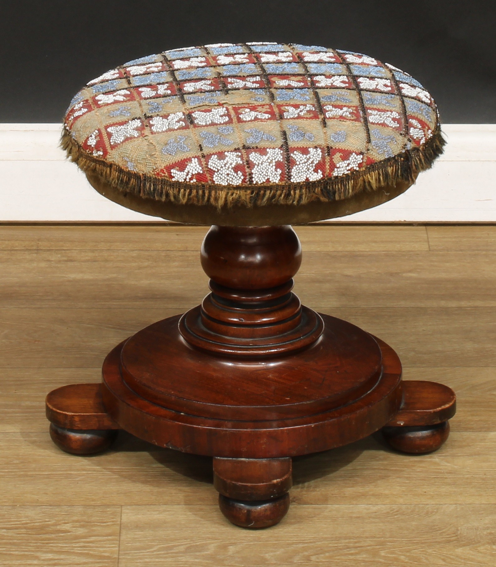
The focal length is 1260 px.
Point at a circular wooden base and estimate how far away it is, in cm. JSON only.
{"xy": [252, 394], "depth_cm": 119.3}
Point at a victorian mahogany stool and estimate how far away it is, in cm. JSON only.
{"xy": [250, 257], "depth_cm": 122.2}
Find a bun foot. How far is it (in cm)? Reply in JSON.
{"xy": [254, 511], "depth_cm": 114.2}
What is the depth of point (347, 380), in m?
1.22
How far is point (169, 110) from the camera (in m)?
1.14
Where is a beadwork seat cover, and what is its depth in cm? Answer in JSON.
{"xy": [252, 125], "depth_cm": 110.8}
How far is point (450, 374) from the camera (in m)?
1.44
